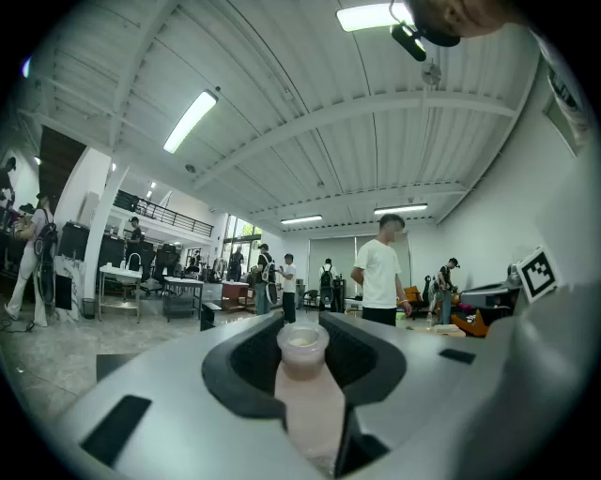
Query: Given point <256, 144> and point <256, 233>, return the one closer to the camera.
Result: point <256, 144>
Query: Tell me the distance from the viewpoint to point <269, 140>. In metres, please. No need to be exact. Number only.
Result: 1.8
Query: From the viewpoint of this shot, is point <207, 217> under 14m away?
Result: yes
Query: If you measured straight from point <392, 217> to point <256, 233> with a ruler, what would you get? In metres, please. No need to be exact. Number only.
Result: 6.0
